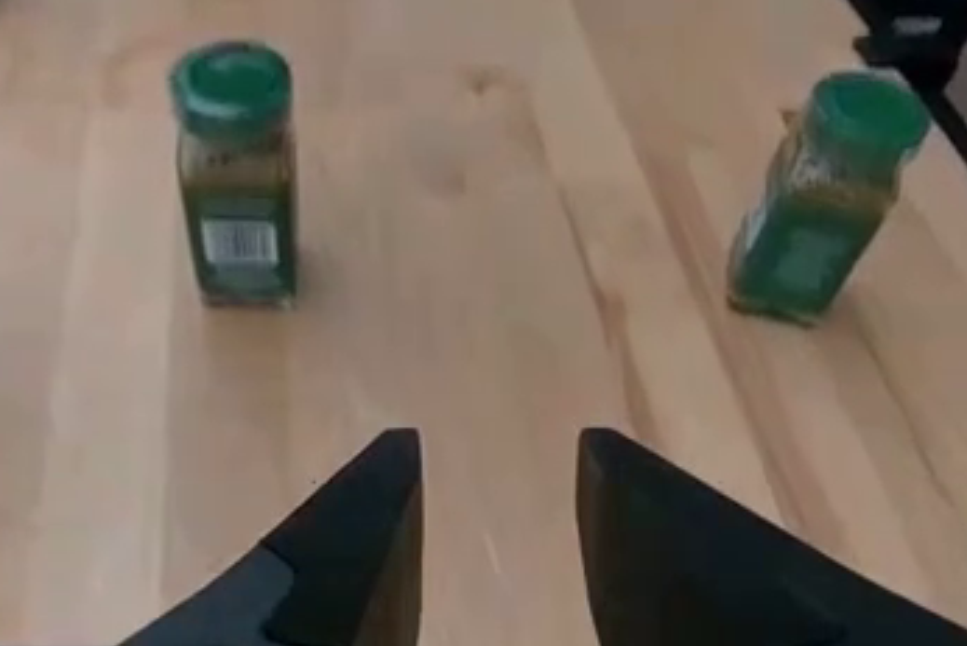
Query: With the camera held level facing north, which way from centre lies the green-lidded spice jar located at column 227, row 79, east or west? Answer in JSON.
Result: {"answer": "west"}
Query: Would shoving the green-lidded spice jar leftward bring it closer to the middle of the picture? Answer in JSON.
Result: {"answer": "no"}
